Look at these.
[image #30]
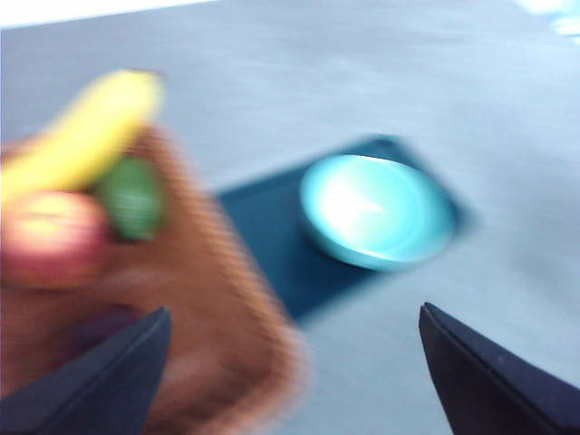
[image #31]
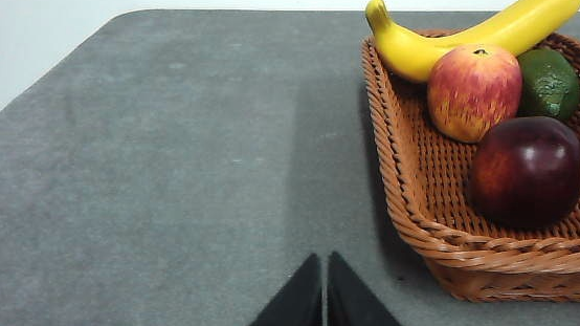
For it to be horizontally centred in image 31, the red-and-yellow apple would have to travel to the left.
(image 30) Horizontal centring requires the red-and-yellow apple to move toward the right.
